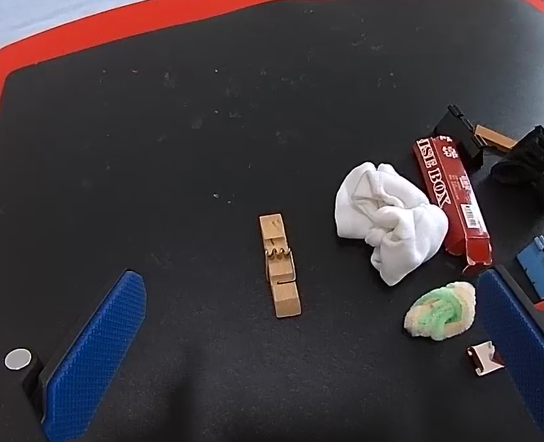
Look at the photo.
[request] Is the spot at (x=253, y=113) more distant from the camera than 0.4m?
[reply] No
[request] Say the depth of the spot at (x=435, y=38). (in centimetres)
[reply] 33.4cm
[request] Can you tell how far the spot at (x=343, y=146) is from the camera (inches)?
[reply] 10.0in
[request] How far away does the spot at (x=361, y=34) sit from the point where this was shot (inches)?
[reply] 13.2in
